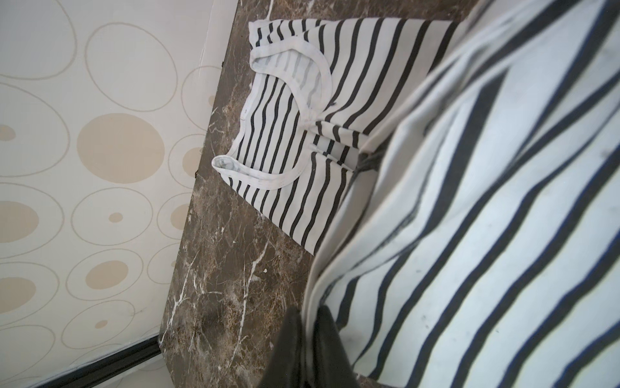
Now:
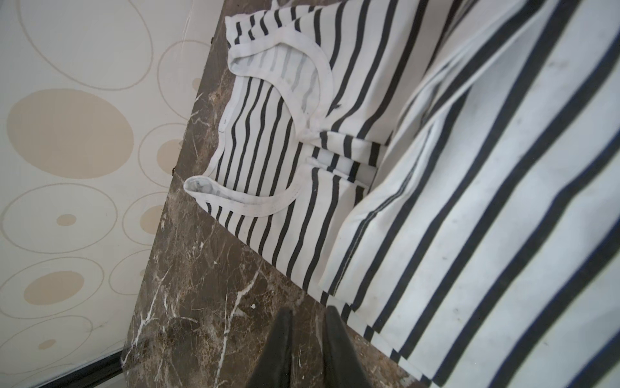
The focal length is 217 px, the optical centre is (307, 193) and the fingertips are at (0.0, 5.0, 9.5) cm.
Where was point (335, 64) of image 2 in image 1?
[334, 69]
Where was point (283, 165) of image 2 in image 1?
[290, 149]
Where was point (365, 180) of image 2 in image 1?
[350, 164]
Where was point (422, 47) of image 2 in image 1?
[397, 62]
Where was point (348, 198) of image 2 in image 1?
[336, 176]
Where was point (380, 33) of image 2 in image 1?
[368, 48]
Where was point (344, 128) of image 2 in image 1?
[334, 119]
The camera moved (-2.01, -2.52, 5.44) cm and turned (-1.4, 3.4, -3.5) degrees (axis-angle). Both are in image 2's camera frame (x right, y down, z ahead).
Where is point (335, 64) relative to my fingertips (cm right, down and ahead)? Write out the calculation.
Same point in image 1: (334, 69)
Lens distortion: small
Without the rotation = (334, 69) rotated by (1.4, -3.4, 3.5) degrees = (329, 64)
Disparity in x = 329 - 335 = -6 px, too small to triangulate
Depth ≈ 17.0 cm
Right of the camera ≈ 2.2 cm
Down from the camera ≈ -9.5 cm
Offset = (right, down, depth) - fingertips = (2.2, -9.5, 17.0) - (0.0, 5.0, 9.5) = (2.2, -14.5, 7.5) cm
Would closing now pinch that exact spot? no
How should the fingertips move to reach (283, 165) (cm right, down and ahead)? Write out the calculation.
Same point in image 1: (290, 149)
Lens distortion: small, but non-square pixels can throw off triangulation
Depth ≈ 19.9 cm
Right of the camera ≈ -2.2 cm
Down from the camera ≈ -2.4 cm
Offset = (right, down, depth) - fingertips = (-2.2, -2.4, 19.9) - (0.0, 5.0, 9.5) = (-2.2, -7.4, 10.4) cm
Would closing now pinch that exact spot? no
